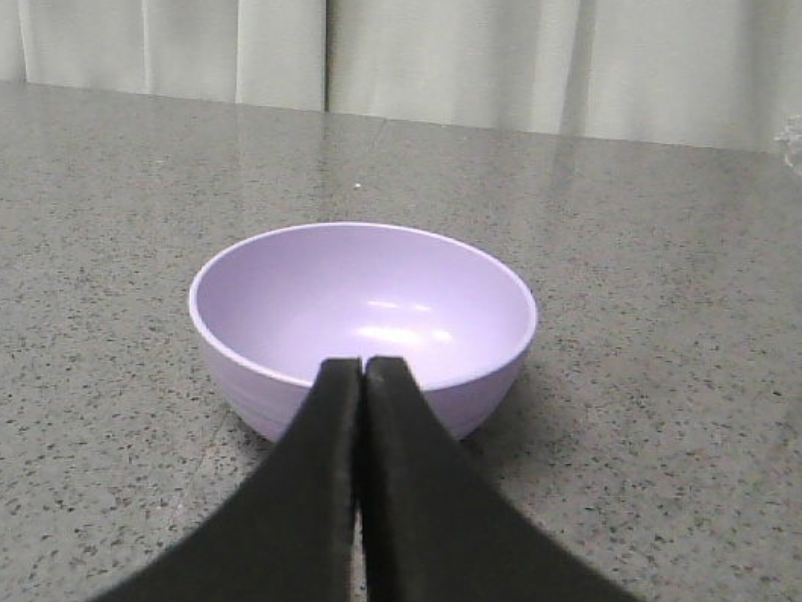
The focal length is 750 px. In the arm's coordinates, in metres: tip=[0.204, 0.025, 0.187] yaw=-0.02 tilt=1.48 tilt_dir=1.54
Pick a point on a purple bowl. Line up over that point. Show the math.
Purple bowl: at (294, 297)
Spot straight below the gripper: below the picture
Error right in the picture ≈ -0.019 m
Error up in the picture ≈ 0.199 m
Picture right, in the arm's axes = (cos(yaw), sin(yaw)) = (cos(-0.02), sin(-0.02)) = (1.000, -0.020)
Picture up, in the arm's axes = (-sin(yaw), cos(yaw)) = (0.020, 1.000)
Move = error right × picture right + error up × picture up = -0.019 × (1.000, -0.020) + 0.199 × (0.020, 1.000) = (-0.015, 0.199) m
Goal = tip + move = (0.204, 0.025) + (-0.015, 0.199) = (0.189, 0.224) m
Length of the move = √((-0.015)² + 0.199²) = 0.200 m
Already lined up (within 0.02 m)? 0.200 ≥ 0.02, so no
